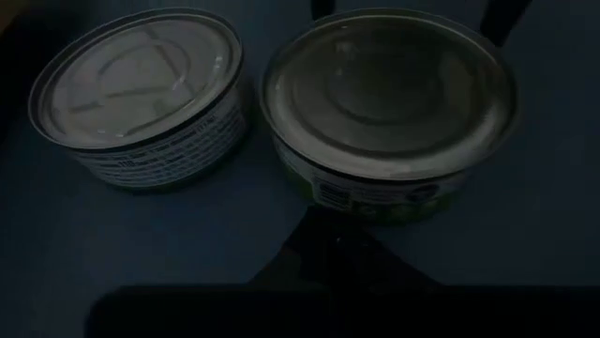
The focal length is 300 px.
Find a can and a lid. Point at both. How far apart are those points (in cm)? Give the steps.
Can: at (141, 94), depth ≈ 11.3 cm
Lid: at (388, 94), depth ≈ 9.8 cm
Offset in the image plane ≈ 8.8 cm
Depth offset = 11.3 − 9.8 = 1.5 cm
Total distance = √(offset in the image plane² + depth offset²) = √(8.8² + 1.5²) = 8.9 cm
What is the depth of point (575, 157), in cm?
12.0
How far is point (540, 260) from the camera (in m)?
0.100
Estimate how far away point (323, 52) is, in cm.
11.0
